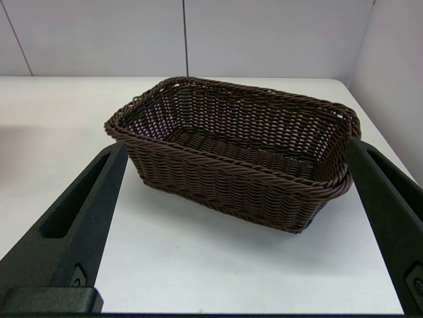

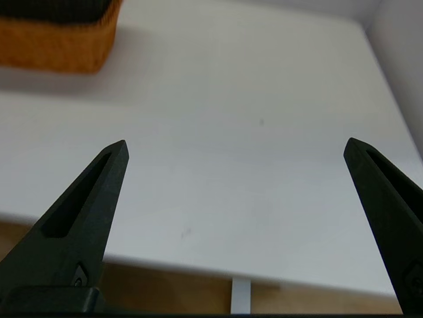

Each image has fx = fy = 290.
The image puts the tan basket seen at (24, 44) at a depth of 34.3 centimetres.
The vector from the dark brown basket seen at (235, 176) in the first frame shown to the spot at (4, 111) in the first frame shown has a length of 49.5 centimetres.
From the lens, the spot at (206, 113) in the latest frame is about 36.1 centimetres away.
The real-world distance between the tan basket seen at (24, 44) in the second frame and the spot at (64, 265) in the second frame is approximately 37.4 centimetres.
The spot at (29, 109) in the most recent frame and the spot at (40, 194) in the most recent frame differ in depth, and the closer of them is the spot at (40, 194) in the most recent frame.
